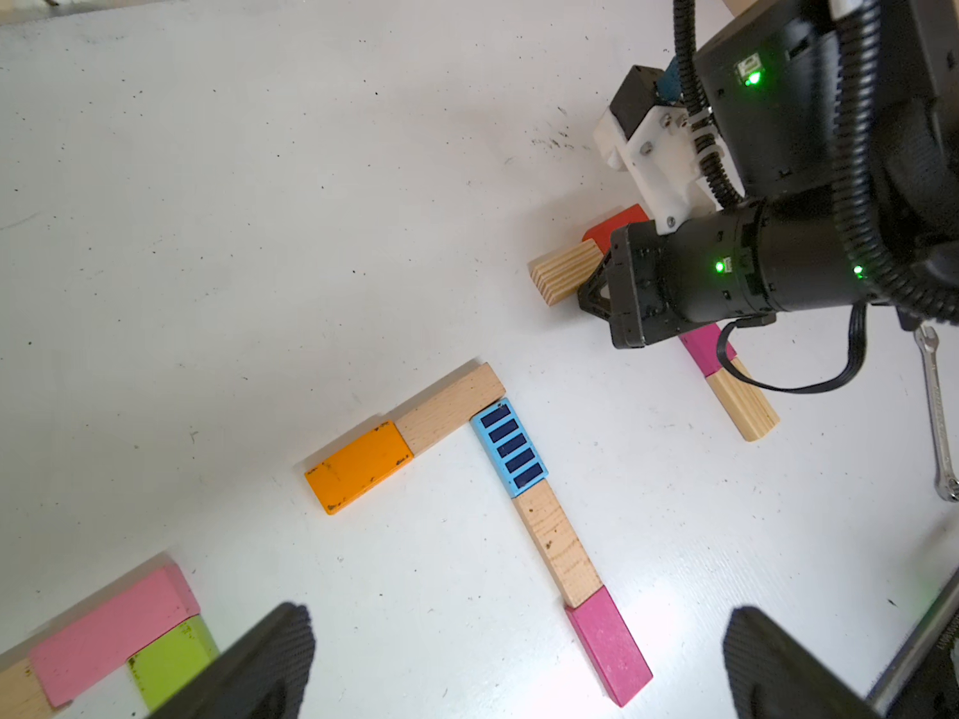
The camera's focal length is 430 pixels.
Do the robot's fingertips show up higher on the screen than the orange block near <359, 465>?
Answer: No.
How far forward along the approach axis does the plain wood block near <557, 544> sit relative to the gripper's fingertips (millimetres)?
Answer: Roughly 141 millimetres.
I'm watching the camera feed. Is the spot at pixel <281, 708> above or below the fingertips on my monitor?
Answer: In the image, the spot at pixel <281, 708> is below the fingertips.
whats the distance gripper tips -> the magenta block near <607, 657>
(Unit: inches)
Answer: approx 8.2 inches
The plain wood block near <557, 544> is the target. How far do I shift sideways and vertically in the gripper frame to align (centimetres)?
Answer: You'd move 2.3 centimetres to the right and 12.4 centimetres down.
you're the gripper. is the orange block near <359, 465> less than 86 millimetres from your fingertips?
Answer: no
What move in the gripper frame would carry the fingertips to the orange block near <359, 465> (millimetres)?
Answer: Measured from the fingertips in the tool frame, the orange block near <359, 465> lies 99 millimetres to the left, 72 millimetres down and 149 millimetres forward.
